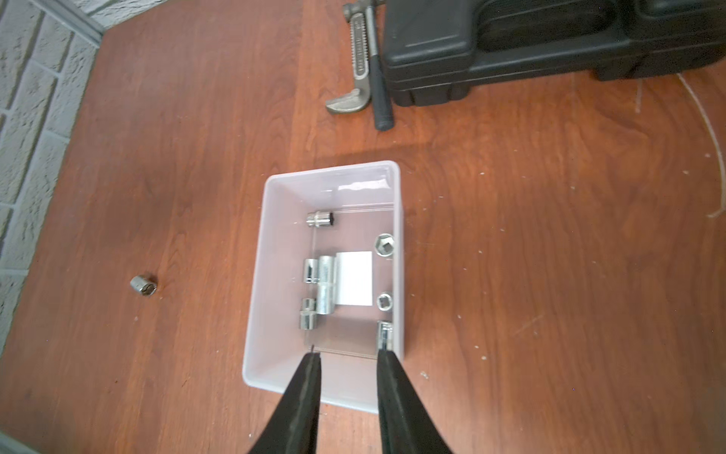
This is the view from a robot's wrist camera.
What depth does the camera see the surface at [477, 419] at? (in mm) ~185 mm
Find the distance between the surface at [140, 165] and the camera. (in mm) ~418 mm
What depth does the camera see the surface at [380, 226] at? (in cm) ~24.0 cm
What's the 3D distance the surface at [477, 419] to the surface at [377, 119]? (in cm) ~25.1 cm
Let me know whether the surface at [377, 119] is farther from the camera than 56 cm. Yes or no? no
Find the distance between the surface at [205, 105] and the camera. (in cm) ~39.1 cm
